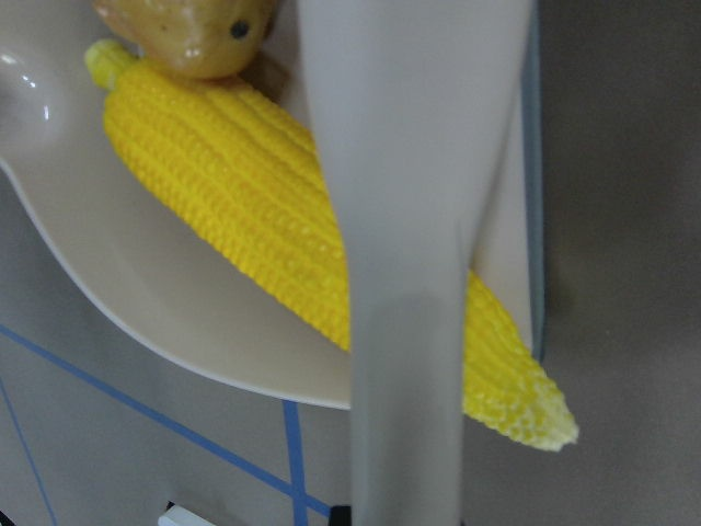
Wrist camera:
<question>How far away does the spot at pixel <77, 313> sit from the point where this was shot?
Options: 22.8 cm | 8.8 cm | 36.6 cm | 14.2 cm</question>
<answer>36.6 cm</answer>
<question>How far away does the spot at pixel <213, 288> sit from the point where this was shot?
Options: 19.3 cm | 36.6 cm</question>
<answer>19.3 cm</answer>
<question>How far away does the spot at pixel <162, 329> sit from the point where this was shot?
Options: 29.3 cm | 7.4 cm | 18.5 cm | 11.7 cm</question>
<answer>18.5 cm</answer>
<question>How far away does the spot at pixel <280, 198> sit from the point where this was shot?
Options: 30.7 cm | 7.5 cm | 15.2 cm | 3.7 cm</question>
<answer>15.2 cm</answer>
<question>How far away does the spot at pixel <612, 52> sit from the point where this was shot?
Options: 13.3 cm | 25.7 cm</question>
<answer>13.3 cm</answer>
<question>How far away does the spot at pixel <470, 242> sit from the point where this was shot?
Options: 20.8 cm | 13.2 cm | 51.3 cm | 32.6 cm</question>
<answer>13.2 cm</answer>
